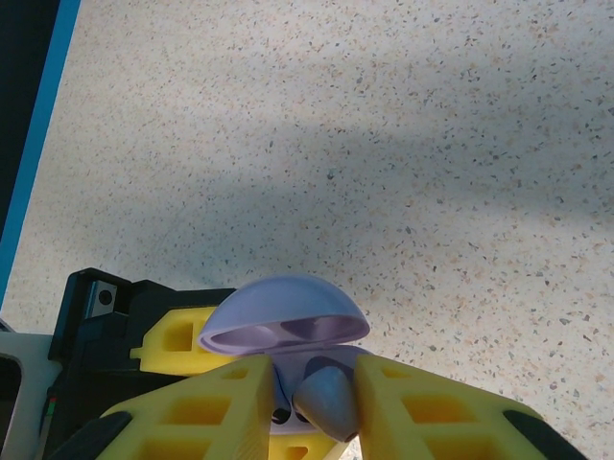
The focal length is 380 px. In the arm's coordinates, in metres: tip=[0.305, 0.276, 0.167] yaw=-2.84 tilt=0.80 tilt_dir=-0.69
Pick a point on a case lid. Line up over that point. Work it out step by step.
Case lid: pixel (289, 311)
Going straight down, the gripper lands at: (313, 373)
Gap right in the picture ~ -0.004 m
Gap up in the picture ~ 0.015 m
Picture right, in the arm's axes = (cos(yaw), sin(yaw)) = (cos(-2.84), sin(-2.84)) = (-0.955, -0.297)
Picture up, in the arm's axes = (-sin(yaw), cos(yaw)) = (0.297, -0.955)
Move = gap right * picture right + gap up * picture up = -0.004 * (-0.955, -0.297) + 0.015 * (0.297, -0.955) = (0.008, -0.013) m
Target = tip + move = (0.305, 0.276) + (0.008, -0.013) = (0.313, 0.263) m
Length of the move = sqrt(0.008**2 + (-0.013)**2) = 0.015 m
Lined up before the move (within 0.02 m)? 0.015 < 0.02, so yes
